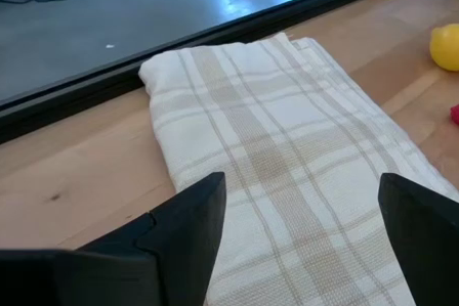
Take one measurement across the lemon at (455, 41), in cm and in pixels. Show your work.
Real span: about 4.6 cm
Endpoints: (455, 24), (455, 71)
Span in the image = 71 - 24 = 47 px
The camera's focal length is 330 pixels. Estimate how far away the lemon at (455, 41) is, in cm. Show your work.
Depth = focal length * real span / span in the image = 330 * 4.6 / 47 = 32.3 cm
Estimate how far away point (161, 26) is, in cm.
200.6
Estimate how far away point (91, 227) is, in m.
0.195
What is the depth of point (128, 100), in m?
0.281
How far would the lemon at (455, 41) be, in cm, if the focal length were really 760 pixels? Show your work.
Depth = focal length * real span / span in the image = 760 * 4.6 / 47 = 74.4 cm
